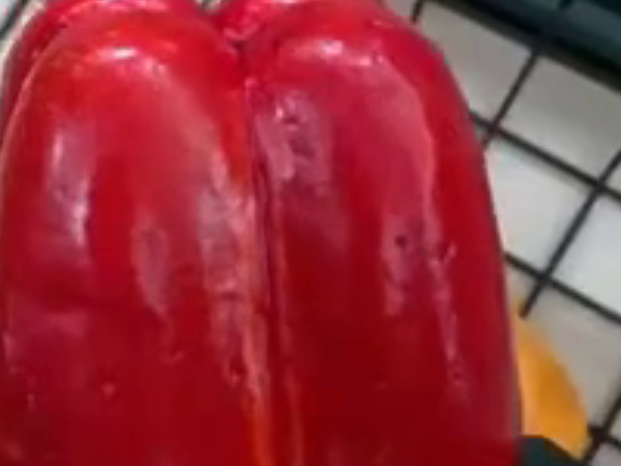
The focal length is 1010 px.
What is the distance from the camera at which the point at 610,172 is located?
252 millimetres

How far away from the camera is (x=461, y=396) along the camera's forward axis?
9.5 centimetres

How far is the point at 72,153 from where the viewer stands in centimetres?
8.9

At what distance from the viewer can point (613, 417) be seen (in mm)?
238

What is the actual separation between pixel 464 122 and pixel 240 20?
0.024 m

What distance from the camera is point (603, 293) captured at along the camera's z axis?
24.8cm

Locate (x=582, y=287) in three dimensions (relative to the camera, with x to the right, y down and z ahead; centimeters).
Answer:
(6.3, 1.3, 24.8)

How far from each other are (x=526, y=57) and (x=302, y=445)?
186 mm

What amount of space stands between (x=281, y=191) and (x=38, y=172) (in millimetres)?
22

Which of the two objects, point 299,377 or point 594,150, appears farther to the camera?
point 594,150

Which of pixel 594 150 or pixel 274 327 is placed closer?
pixel 274 327

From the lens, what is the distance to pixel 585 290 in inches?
9.76

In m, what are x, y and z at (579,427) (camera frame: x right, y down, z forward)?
(0.050, 0.037, 0.196)

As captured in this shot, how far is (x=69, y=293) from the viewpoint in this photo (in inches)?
3.47

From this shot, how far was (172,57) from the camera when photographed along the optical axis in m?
0.093

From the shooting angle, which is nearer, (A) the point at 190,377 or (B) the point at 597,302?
(A) the point at 190,377

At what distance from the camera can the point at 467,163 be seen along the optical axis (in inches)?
3.89

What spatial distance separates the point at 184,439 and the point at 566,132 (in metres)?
0.188

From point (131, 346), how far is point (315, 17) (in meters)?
0.036

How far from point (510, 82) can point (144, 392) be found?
188 mm

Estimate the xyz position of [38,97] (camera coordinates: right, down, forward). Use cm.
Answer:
(-2.5, -1.2, 9.2)
